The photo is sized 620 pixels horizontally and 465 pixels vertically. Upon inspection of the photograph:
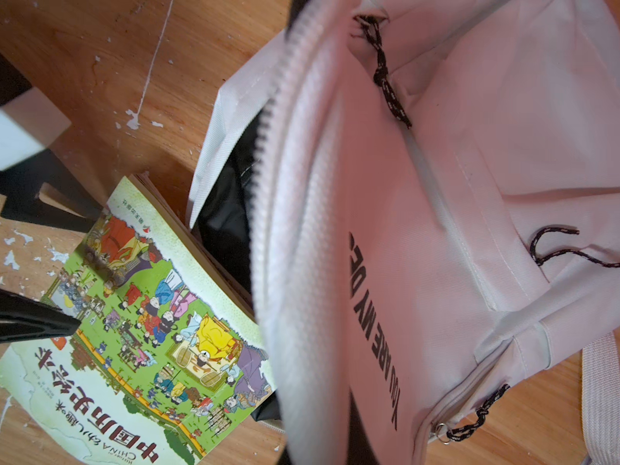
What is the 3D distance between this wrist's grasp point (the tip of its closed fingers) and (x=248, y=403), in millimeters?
162

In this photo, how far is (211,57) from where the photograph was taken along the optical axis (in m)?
0.235

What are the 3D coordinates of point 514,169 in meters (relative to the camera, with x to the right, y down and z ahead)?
(0.192, -0.055, 0.231)

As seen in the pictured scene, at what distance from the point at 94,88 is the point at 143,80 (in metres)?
0.044

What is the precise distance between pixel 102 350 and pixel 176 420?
82mm

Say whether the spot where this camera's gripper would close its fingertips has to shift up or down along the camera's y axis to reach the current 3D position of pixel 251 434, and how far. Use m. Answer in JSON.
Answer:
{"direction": "down", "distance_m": 0.138}

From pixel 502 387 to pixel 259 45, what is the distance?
0.380 meters

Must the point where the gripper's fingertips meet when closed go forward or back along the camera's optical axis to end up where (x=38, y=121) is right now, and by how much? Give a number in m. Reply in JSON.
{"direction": "forward", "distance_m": 0.038}

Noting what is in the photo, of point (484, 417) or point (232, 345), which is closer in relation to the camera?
point (232, 345)

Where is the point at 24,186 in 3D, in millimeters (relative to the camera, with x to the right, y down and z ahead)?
(-209, -32, 204)

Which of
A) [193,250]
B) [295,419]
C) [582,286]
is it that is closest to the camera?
[295,419]

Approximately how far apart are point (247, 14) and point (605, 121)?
338mm

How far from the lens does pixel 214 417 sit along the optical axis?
8.95 inches

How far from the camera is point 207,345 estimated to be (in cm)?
21.5

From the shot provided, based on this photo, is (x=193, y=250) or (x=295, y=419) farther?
(x=193, y=250)

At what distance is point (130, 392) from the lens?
0.757ft

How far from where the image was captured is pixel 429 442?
0.264 meters

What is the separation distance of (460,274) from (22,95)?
1.031 ft

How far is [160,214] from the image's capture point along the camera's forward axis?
0.676ft

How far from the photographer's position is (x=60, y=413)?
25.0 cm

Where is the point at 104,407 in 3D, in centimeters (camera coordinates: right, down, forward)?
(-17.4, 14.0, 23.9)

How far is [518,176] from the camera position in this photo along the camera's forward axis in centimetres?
23.2

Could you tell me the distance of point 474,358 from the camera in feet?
0.821

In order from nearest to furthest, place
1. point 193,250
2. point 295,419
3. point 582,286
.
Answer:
point 295,419
point 193,250
point 582,286

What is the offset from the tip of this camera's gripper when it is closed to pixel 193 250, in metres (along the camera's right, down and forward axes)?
(-0.094, -0.035, 0.114)

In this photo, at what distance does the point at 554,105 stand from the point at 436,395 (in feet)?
0.914
